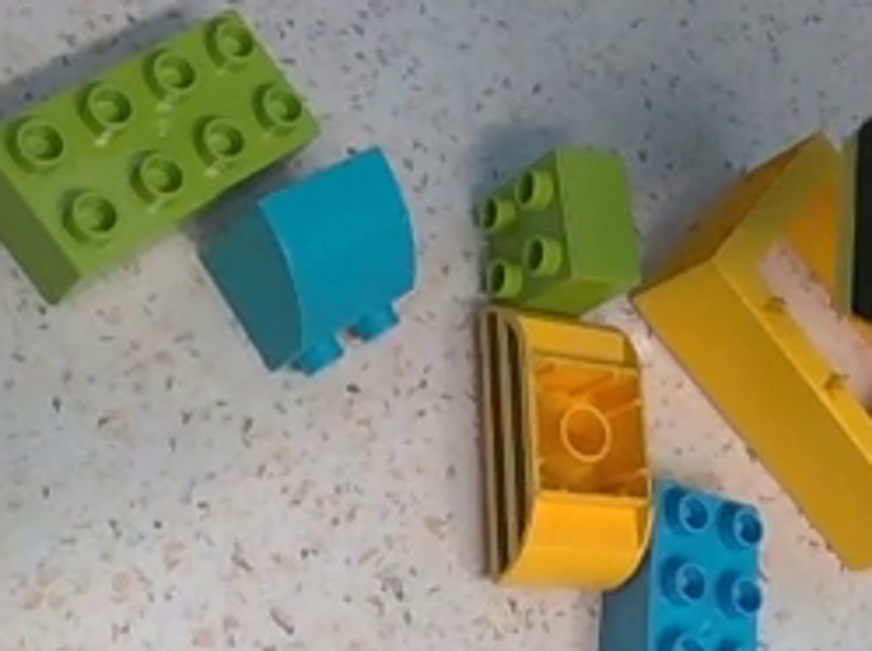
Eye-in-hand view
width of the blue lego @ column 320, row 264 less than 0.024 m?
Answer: no
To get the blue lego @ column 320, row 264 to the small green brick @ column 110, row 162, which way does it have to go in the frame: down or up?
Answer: up
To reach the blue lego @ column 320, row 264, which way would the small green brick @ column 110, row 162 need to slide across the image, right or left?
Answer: right
